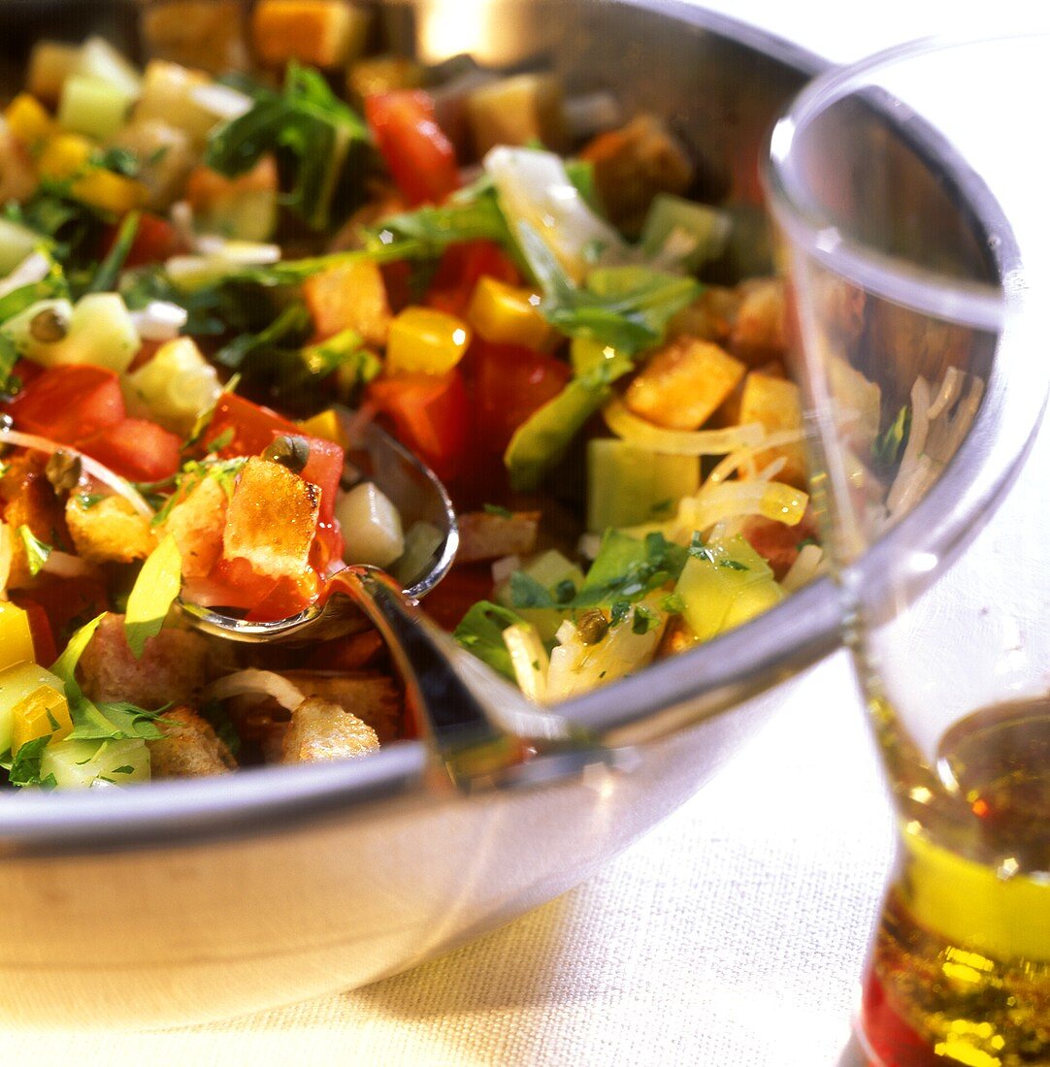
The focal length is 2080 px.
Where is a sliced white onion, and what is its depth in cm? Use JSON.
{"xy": [256, 687], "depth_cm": 39.9}
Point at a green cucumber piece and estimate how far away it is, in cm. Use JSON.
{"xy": [634, 483], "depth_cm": 44.5}
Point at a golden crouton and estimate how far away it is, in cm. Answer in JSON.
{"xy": [154, 668], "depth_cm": 39.4}
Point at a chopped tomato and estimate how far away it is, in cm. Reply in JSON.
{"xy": [68, 404], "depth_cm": 42.9}
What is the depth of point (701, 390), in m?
0.447
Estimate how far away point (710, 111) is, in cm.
50.2
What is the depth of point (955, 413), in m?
0.358
